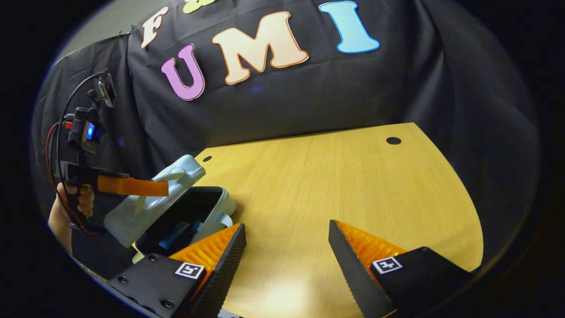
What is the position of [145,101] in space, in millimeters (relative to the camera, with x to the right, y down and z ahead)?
(-905, -418, 783)

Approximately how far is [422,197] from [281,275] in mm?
393

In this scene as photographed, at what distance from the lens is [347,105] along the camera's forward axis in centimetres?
64.5

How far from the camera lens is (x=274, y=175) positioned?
57.4 cm

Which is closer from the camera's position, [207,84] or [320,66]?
[320,66]

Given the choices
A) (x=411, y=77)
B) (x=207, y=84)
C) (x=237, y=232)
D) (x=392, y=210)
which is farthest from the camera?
(x=207, y=84)

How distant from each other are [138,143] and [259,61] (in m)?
0.963

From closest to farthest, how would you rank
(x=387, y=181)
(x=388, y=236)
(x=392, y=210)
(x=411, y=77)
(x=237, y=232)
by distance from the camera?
(x=237, y=232), (x=388, y=236), (x=392, y=210), (x=387, y=181), (x=411, y=77)

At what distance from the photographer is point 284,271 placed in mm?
278

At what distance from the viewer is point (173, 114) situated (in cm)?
81.8

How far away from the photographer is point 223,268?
3.20 inches

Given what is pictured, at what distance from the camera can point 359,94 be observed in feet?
1.989

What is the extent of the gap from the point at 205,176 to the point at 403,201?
727mm

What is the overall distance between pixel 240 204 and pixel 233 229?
0.376 meters

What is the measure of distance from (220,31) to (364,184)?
89.7cm

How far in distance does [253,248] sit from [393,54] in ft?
2.947

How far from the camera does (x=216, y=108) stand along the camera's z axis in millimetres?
756

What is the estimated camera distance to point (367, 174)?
1.489 feet

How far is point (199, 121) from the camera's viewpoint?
2.687 ft

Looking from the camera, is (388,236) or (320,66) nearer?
(388,236)

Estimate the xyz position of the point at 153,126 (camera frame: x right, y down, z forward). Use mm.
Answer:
(-851, -235, 870)

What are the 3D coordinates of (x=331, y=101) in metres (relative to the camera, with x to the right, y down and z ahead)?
(0.205, -0.271, 0.649)

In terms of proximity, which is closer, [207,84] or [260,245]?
[260,245]
